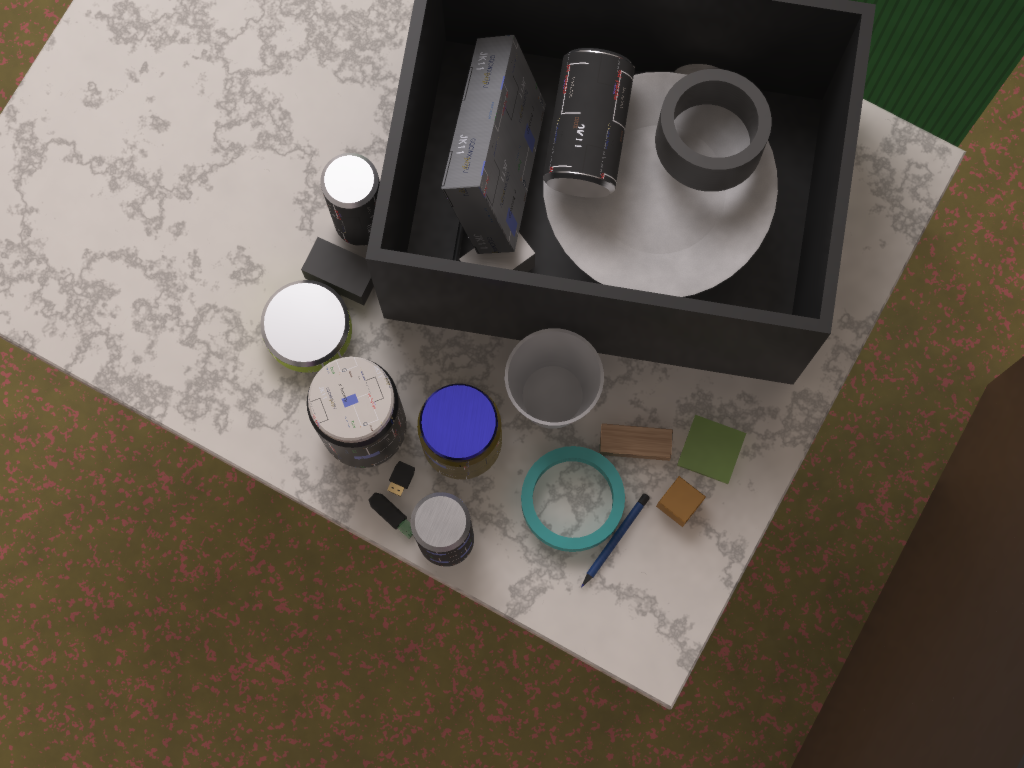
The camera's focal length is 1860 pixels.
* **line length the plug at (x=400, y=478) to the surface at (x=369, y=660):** 0.73 m
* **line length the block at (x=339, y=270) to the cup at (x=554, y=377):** 0.23 m
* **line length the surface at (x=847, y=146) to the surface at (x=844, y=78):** 0.10 m
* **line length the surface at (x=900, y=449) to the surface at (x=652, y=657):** 0.86 m
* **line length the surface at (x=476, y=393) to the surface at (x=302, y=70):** 0.40 m
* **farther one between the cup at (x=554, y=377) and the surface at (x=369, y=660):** The surface at (x=369, y=660)
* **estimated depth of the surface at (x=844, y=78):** 1.68 m
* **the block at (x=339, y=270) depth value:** 1.78 m
